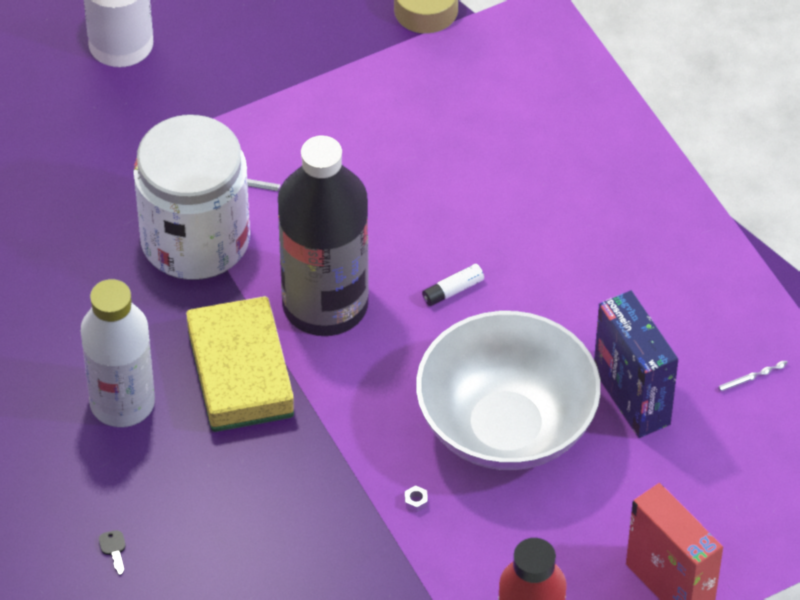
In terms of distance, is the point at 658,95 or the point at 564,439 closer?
the point at 564,439

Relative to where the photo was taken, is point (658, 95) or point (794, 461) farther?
point (658, 95)

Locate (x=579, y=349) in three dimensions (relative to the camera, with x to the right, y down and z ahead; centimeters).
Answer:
(13.8, 3.8, 261.7)

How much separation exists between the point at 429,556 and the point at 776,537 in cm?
26.3

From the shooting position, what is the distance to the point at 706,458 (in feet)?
8.582

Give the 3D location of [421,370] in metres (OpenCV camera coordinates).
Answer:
(0.016, 0.054, 2.601)

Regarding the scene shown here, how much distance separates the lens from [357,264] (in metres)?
2.627

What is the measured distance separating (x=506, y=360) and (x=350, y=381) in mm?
123

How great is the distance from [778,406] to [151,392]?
487mm

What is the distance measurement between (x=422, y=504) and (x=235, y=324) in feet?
0.697

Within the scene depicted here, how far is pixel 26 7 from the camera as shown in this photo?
9.466 feet

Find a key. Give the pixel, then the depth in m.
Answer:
(113, 547), 2.564 m

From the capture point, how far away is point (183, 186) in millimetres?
2631

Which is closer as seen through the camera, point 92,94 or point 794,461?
point 794,461

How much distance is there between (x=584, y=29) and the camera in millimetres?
2872

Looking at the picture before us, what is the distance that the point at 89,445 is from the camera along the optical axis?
2.622 meters

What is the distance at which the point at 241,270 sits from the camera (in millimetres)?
2721

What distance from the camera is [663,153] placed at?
2.793 metres

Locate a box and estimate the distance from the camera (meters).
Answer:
(672, 548), 2.473 meters
